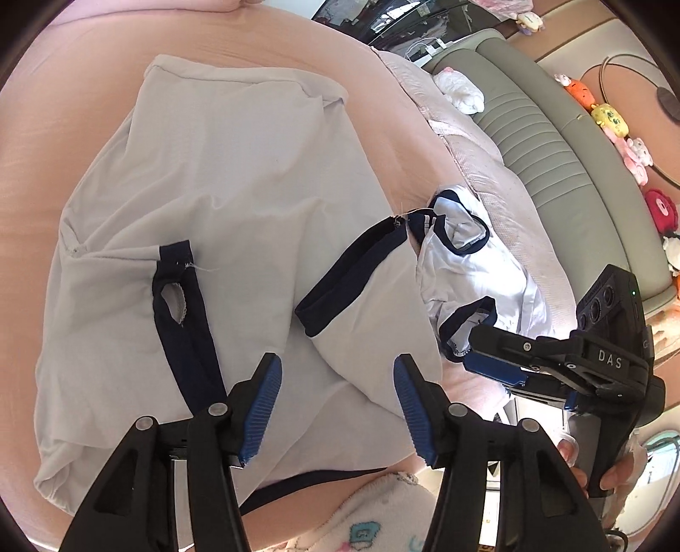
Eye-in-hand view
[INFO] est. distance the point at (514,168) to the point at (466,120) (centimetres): 26.5
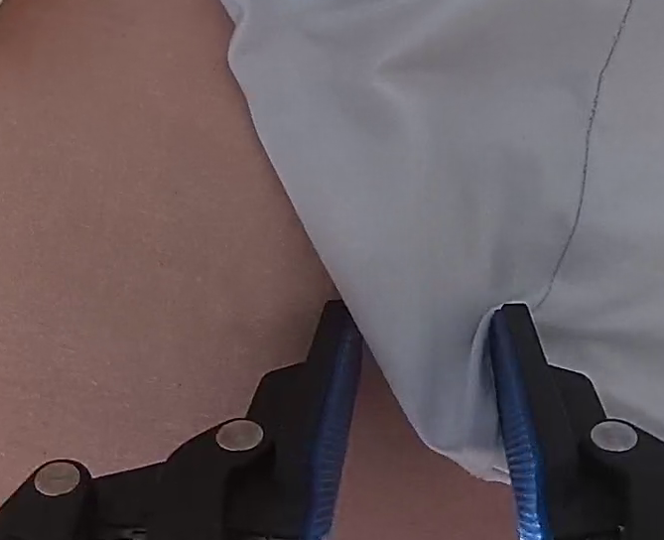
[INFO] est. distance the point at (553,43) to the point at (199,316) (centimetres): 9.6
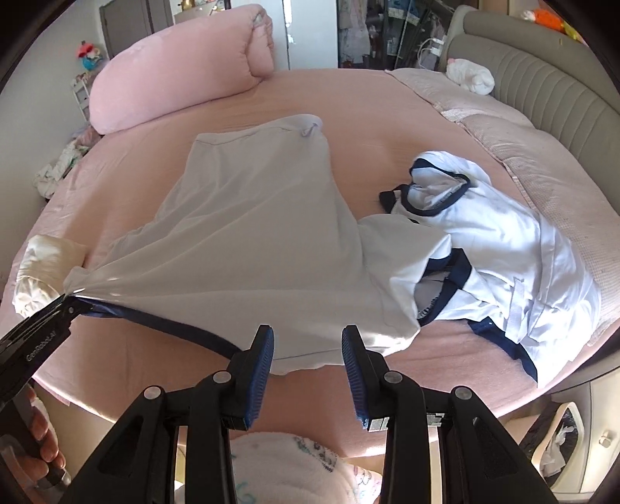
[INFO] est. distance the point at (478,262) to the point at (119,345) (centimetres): 41.9
